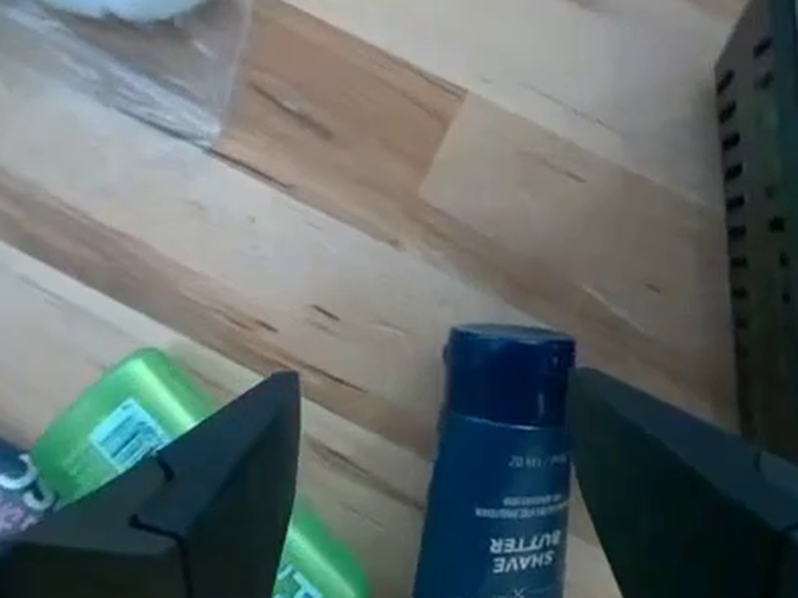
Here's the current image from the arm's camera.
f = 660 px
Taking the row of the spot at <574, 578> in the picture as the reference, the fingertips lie above it.
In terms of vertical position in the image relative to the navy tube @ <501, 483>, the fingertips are further up.
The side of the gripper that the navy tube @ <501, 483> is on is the right.
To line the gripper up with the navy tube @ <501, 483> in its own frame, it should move 1.5 cm to the right and 3.4 cm down.
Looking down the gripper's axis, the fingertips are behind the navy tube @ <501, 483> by 2.0 cm.
